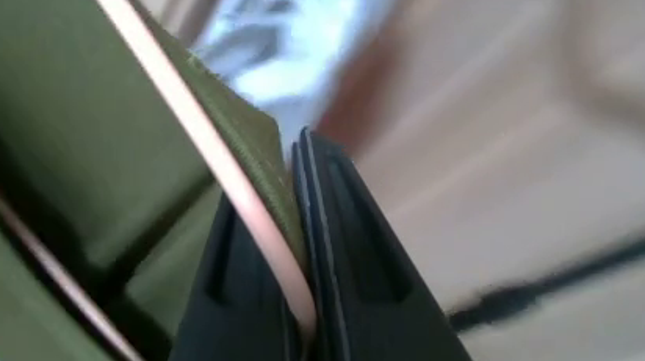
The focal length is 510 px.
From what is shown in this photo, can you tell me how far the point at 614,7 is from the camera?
0.51 m

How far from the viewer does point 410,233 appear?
30.83 inches

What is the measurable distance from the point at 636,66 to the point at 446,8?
18.8 centimetres

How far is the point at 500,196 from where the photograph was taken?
2.224ft

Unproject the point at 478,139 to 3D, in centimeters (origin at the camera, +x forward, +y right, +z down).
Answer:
(65.5, 18.7, -5.0)

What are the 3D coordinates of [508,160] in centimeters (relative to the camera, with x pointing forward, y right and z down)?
(65.1, 22.0, -2.5)

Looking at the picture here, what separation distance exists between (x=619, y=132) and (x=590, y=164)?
0.156ft

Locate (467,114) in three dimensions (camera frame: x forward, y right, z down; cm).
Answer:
(64.3, 17.2, -7.9)

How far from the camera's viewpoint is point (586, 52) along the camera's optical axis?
0.54 metres

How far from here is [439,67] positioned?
2.051 ft

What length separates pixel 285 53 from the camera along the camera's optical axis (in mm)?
349

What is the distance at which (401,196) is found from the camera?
0.75 m

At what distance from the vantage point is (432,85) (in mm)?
643

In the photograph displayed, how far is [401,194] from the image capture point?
2.469ft
